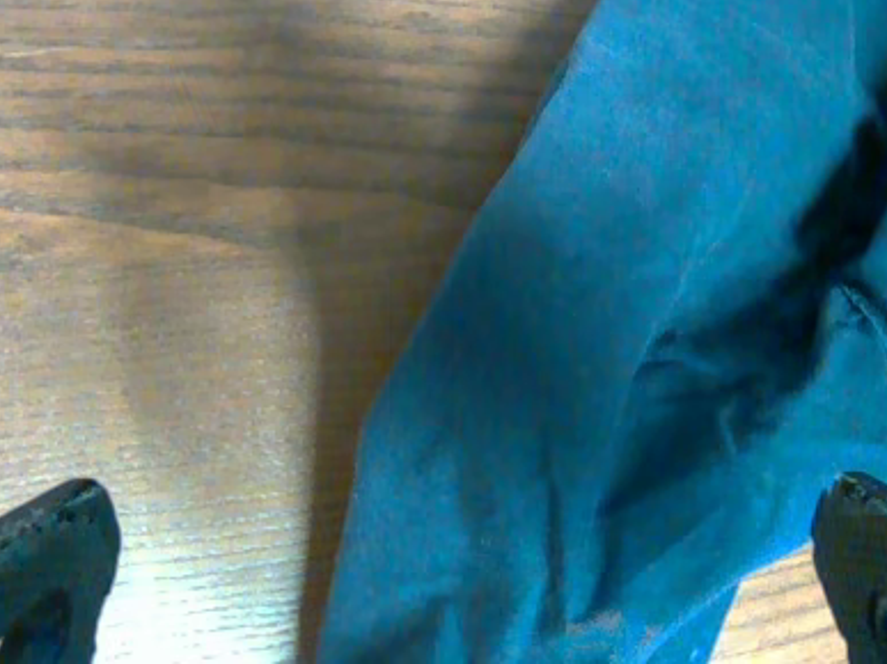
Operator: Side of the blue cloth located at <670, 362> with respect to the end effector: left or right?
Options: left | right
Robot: right
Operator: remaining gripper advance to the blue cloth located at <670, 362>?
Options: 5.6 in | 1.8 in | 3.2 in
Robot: 3.2 in
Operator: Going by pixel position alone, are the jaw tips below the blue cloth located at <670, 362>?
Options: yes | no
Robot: yes
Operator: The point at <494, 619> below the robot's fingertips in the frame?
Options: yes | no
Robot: yes
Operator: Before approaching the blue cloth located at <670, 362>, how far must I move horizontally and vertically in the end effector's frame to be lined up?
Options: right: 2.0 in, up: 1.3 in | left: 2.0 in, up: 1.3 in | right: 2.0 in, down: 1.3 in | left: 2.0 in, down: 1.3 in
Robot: right: 2.0 in, down: 1.3 in
